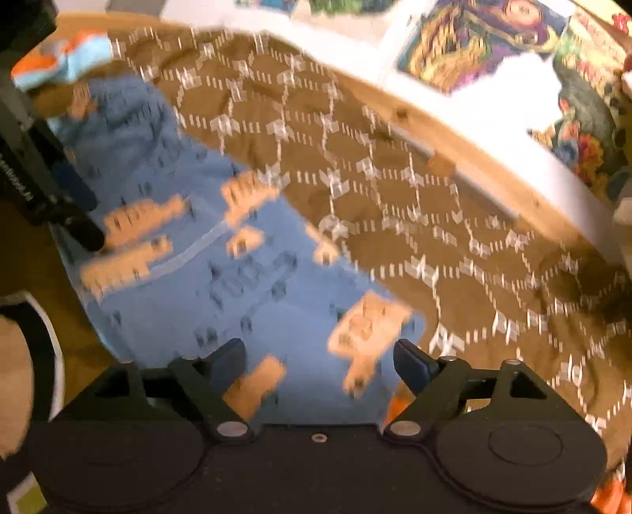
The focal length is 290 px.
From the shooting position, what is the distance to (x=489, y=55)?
384mm

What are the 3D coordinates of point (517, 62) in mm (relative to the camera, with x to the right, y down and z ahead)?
(387, -412, 362)

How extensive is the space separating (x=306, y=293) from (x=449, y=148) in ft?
1.336

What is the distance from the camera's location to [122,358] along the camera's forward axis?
13.8cm

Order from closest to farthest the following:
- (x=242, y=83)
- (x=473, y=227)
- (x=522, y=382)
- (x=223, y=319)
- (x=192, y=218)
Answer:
(x=522, y=382)
(x=223, y=319)
(x=192, y=218)
(x=242, y=83)
(x=473, y=227)

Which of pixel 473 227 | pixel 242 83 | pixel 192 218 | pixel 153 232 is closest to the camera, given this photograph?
pixel 153 232

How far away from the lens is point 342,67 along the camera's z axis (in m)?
0.543

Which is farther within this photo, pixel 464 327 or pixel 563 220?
pixel 563 220

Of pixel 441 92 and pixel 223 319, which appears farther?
pixel 441 92

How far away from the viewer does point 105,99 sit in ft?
0.728

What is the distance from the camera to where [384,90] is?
471 mm

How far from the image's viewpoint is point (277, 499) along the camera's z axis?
3.7cm

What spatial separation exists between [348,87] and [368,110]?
0.084 meters

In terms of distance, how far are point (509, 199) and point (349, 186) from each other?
0.303m

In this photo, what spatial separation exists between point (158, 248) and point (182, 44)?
1.153 ft

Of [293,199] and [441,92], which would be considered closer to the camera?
[293,199]

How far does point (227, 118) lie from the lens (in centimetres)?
33.3

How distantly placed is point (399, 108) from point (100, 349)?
0.553 m

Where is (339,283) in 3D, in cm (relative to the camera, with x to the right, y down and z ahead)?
(1.7, 0.7, 23.2)

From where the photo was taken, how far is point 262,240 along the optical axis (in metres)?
0.245

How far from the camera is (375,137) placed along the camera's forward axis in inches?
17.62

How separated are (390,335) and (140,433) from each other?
0.182m

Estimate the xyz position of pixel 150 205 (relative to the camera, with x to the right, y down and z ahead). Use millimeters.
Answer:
(-152, -62, 231)
